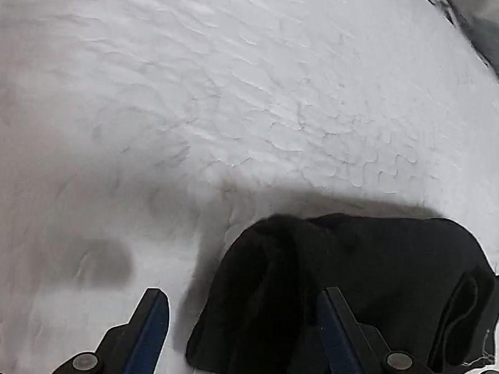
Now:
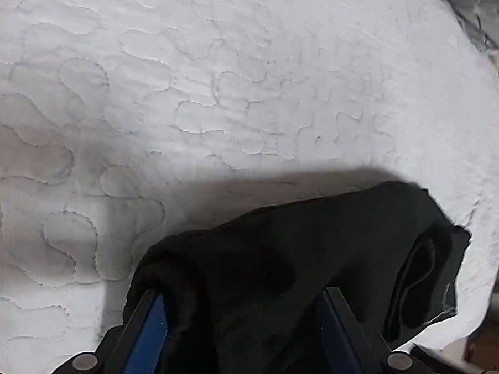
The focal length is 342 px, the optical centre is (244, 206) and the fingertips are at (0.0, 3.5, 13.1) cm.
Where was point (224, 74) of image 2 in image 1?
[308, 107]
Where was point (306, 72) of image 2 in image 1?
[372, 116]
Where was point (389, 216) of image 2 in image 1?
[435, 245]
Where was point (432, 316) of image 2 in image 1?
[472, 359]
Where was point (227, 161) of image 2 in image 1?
[307, 176]
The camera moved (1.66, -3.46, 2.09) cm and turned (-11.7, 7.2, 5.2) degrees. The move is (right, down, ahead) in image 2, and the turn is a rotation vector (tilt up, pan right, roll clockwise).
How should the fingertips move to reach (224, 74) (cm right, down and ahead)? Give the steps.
Match in image 1: (308, 107)
Lens distortion: small
Without the rotation = (308, 107) rotated by (11.7, -7.2, -5.2) degrees = (255, 24)
Shift in y = 24 − 74 = -50 px
Pixels from centre = 24 − 206 = -182 px
Depth = (focal length × move down − pixels from centre × move ahead) / shift = (342 × (-3.46) − (-182) × 2.09) / (-50) = (-1183.32 − (-380.38)) / (-50) = -802.94 / (-50) = 16.1 cm
Right of the camera ≈ -1.0 cm
Down from the camera ≈ -6.5 cm
From the fingertips = (right, down, depth) − fingertips = (-1.0, -6.5, 16.1) − (0.0, 3.5, 13.1) = (-1.0, -10.0, 3.0) cm
Between the fingers? no
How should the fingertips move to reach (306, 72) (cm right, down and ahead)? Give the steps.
Match in image 1: (372, 116)
Lens distortion: noticeable, but triangulation still works here
Without the rotation = (372, 116) rotated by (11.7, -7.2, -5.2) degrees = (321, 31)
Shift in y = 31 − 72 = -41 px
Pixels from centre = 31 − 206 = -175 px
Depth = (focal length × move down − pixels from centre × move ahead) / shift = (342 × (-3.46) − (-175) × 2.09) / (-41) = (-1183.32 − (-365.75)) / (-41) = -817.57 / (-41) = 19.9 cm
Right of the camera ≈ 3.9 cm
Down from the camera ≈ -8.4 cm
From the fingertips = (right, down, depth) − fingertips = (3.9, -8.4, 19.9) − (0.0, 3.5, 13.1) = (3.9, -11.9, 6.8) cm
Between the fingers? no
